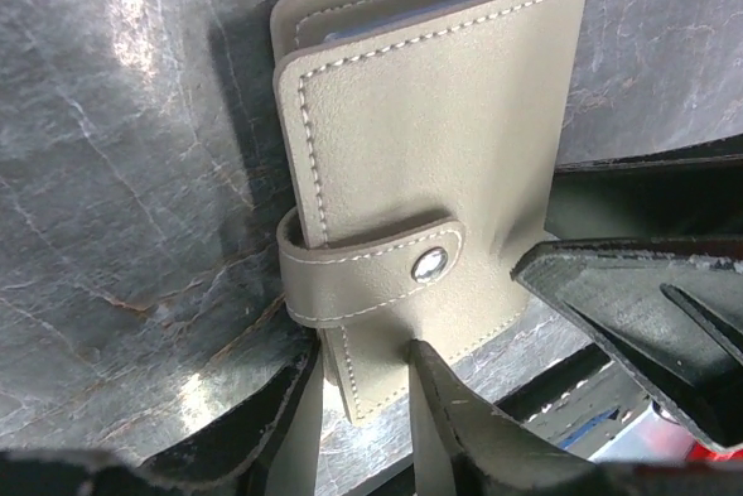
As seen in the photo, from the gripper the card holder seen at (420, 96) is off to the right.
The correct sideways move for the gripper to line up with the metal snap is to the right.
Toward the metal snap, the card holder seen at (420, 96) must move in the image in this vertical direction: down.
